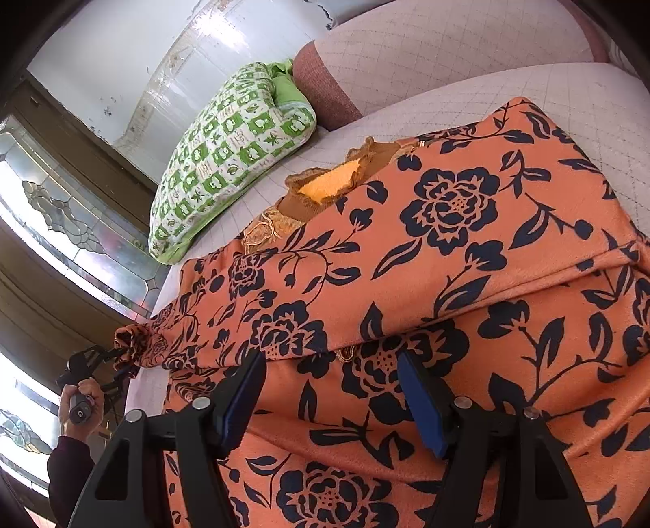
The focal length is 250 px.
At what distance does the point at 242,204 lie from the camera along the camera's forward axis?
41.5 centimetres

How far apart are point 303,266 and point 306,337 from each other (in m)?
0.06

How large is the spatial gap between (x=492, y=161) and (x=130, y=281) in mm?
1097

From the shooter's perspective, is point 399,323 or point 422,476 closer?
point 422,476

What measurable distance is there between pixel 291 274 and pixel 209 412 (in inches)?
5.06

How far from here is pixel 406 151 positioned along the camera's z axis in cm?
18.7

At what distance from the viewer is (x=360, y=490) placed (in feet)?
0.27

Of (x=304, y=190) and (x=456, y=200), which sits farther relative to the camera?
(x=304, y=190)

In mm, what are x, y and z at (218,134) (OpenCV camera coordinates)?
(-194, -263, 358)

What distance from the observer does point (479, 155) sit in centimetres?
13.4

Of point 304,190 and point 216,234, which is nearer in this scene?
point 304,190

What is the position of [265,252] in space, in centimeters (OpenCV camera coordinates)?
(-5.8, -2.8, 22.9)

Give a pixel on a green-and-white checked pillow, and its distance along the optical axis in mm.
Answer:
(228, 159), 371 mm

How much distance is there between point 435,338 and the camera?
0.359ft

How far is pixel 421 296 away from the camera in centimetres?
11.6

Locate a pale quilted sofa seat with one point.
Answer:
(569, 94)

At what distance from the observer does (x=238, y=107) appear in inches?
13.23

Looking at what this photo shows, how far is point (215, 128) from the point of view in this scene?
358mm

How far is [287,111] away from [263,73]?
177 mm
